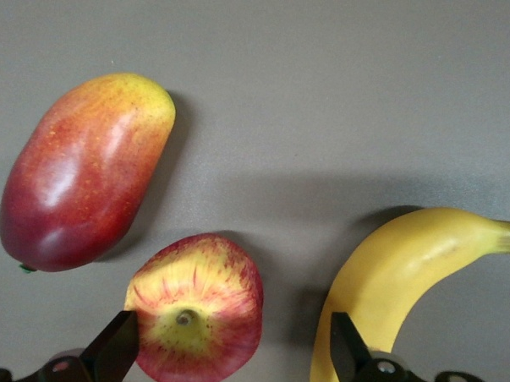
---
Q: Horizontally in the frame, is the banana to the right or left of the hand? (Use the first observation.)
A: Right.
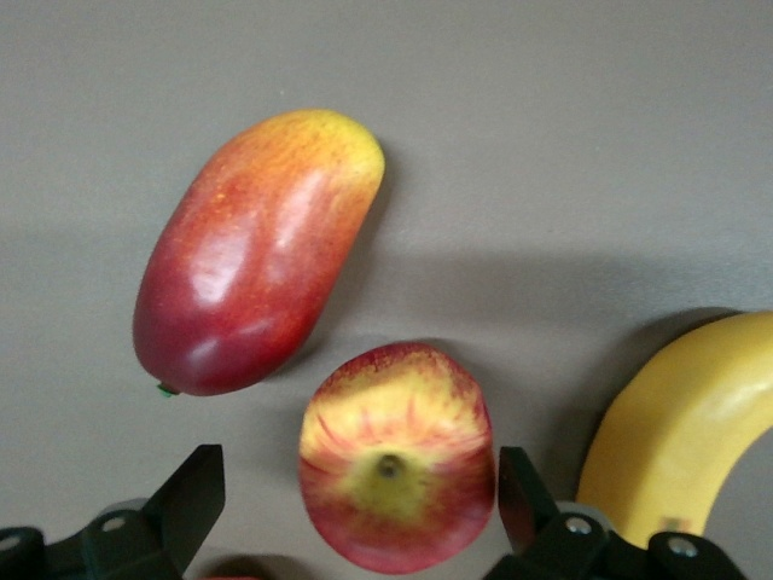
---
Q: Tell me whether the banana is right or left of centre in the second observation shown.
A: Right.
